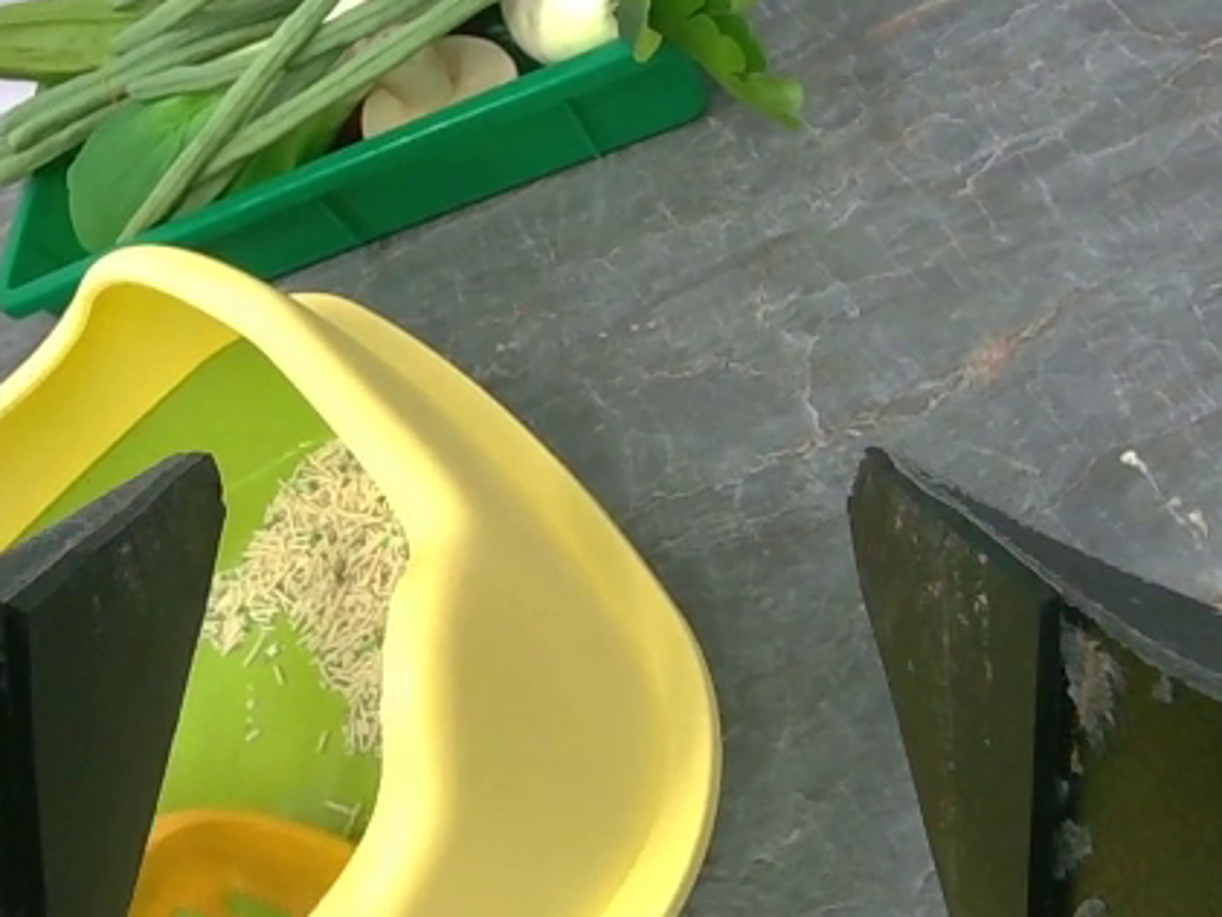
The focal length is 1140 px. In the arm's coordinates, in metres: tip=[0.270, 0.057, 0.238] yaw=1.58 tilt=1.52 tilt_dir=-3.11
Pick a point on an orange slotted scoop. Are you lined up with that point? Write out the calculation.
Orange slotted scoop: pixel (224, 889)
Spot straight below the gripper: (894, 836)
Offset right in the image ≈ -0.216 m
Offset up in the image ≈ 0.003 m
Image right, in the arm's axes = (cos(yaw), sin(yaw)) = (cos(1.58), sin(1.58)) = (-0.009, 1.000)
Image up, in the arm's axes = (-sin(yaw), cos(yaw)) = (-1.000, -0.009)
Move = offset right × image right + offset up × image up = -0.216 × (-0.009, 1.000) + 0.003 × (-1.000, -0.009) = (-0.001, -0.216) m
New position = tip + move = (0.270, 0.057) + (-0.001, -0.216) = (0.269, -0.159) m
Distance to move = √((-0.001)² + (-0.216)²) = 0.216 m
Lined up (within 0.02 m)? 0.216 ≥ 0.02, so no
